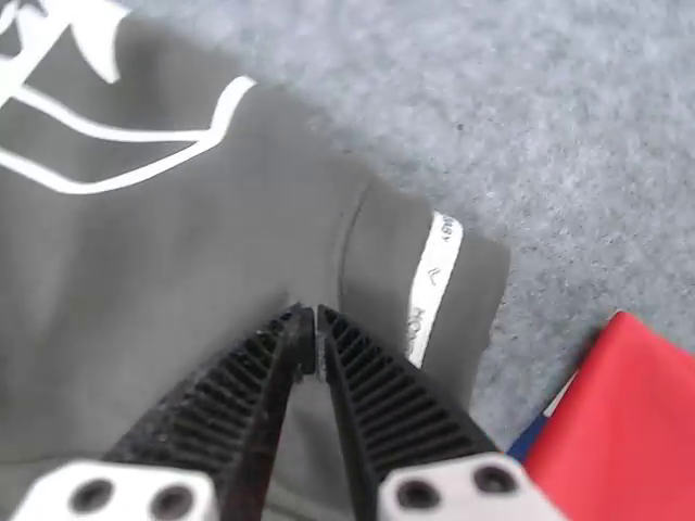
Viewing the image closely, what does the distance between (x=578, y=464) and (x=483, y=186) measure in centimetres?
9.5

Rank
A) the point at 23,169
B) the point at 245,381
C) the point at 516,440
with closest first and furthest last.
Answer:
the point at 245,381
the point at 23,169
the point at 516,440

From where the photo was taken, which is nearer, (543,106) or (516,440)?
(543,106)

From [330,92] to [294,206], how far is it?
0.04 meters

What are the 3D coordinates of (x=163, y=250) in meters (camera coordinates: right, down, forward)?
(-0.055, -0.002, 0.152)

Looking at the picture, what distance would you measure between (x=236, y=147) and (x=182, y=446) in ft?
0.30

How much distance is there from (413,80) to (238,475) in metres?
0.13

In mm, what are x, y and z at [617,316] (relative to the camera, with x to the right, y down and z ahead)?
(92, 20, 165)

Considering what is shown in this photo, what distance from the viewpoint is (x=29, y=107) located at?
141mm

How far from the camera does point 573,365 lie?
189mm

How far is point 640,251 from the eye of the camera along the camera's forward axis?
0.589 feet

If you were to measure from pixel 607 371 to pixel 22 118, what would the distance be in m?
0.19

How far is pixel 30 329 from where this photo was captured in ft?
0.49

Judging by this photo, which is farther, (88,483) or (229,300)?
(229,300)

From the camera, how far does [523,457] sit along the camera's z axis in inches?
6.97

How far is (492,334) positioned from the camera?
18.2 cm

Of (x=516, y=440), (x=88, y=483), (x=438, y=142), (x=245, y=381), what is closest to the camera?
(x=88, y=483)

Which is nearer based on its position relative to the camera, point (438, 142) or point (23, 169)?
point (23, 169)

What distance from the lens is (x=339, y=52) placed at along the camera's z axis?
0.15 meters

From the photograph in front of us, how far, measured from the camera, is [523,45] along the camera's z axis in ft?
0.52

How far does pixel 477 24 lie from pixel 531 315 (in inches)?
4.02

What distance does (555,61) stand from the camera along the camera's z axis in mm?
161

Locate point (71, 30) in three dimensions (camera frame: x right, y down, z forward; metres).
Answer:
(-0.078, -0.065, 0.142)
